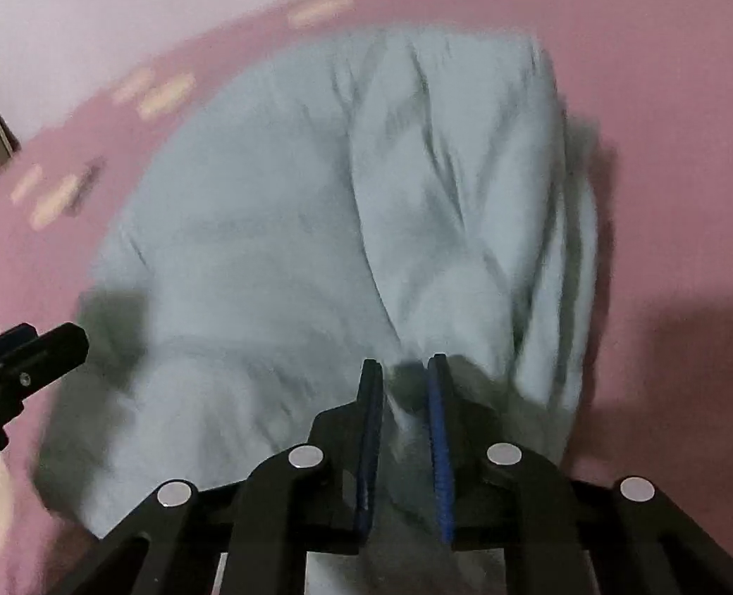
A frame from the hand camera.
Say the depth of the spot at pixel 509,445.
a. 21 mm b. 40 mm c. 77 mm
c
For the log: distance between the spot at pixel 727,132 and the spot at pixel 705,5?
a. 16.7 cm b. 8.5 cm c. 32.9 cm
c
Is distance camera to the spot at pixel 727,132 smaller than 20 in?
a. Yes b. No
a
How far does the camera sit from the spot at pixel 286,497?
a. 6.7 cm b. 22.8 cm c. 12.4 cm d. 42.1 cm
a
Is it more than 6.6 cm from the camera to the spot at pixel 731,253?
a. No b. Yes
b
